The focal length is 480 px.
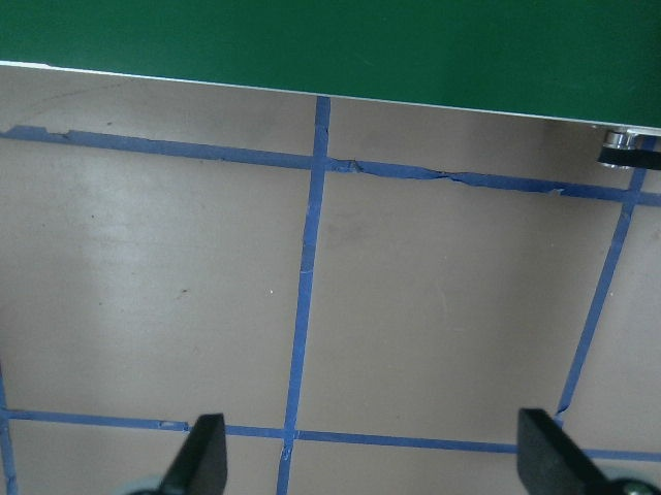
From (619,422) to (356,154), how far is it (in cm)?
34.4

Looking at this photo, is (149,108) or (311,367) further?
(311,367)

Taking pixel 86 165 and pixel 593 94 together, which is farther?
pixel 86 165

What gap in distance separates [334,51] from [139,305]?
0.817 feet

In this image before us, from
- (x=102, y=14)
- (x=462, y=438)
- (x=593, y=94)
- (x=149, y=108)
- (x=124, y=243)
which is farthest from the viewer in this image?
(x=462, y=438)

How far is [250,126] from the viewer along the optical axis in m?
0.339

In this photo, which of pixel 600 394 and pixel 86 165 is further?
pixel 600 394

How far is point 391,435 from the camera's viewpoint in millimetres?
431

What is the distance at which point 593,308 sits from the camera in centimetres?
39.5

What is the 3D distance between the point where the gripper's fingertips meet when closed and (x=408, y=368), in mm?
258

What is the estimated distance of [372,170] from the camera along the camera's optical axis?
35.2cm

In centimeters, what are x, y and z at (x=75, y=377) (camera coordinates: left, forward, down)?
(21.5, 40.1, 10.9)

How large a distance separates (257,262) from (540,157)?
0.226 meters

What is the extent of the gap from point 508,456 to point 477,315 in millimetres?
153

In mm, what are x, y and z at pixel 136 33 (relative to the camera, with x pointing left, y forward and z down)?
(103, 252, -113)

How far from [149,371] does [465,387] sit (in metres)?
0.269

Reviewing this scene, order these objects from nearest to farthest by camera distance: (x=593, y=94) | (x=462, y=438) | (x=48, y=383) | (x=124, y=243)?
(x=593, y=94) → (x=124, y=243) → (x=48, y=383) → (x=462, y=438)

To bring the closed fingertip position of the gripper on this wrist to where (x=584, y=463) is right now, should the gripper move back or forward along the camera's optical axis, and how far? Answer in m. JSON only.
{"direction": "back", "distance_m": 0.048}

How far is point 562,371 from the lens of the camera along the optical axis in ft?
1.360

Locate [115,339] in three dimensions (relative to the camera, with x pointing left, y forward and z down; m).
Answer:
(0.177, 0.391, 0.075)

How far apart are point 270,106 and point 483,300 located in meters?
0.225

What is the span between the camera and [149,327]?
0.388m

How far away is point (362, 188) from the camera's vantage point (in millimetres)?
356

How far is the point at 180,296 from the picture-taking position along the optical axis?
0.380 meters

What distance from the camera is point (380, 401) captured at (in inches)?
16.49

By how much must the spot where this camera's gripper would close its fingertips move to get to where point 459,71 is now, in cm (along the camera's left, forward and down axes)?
(-5.8, 10.3, -15.4)

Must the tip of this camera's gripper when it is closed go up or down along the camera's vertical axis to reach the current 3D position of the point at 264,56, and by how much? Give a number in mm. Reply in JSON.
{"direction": "up", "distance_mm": 161}
